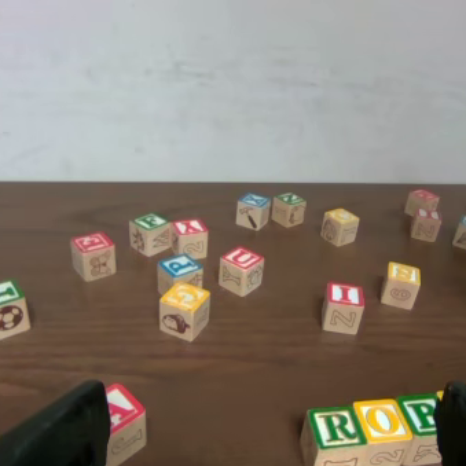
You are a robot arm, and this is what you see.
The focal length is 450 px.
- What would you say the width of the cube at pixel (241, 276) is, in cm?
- 4.4 cm.
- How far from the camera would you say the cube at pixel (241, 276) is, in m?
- 0.397 m.
